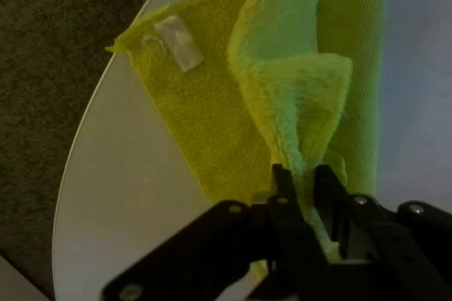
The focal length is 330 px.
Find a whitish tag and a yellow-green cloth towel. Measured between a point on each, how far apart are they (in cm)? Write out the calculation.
Whitish tag: pixel (173, 33), depth: about 23.0 cm
Yellow-green cloth towel: pixel (197, 97), depth: about 25.5 cm
Gap across the image: about 4.3 cm
Depth gap = 25.5 - 23.0 = 2.5 cm
Distance = sqrt(gap across the image^2 + depth gap^2) = sqrt(4.3^2 + 2.5^2) = 5.0 cm
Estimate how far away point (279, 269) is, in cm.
9.1
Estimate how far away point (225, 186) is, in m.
0.298
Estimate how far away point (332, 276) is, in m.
0.080
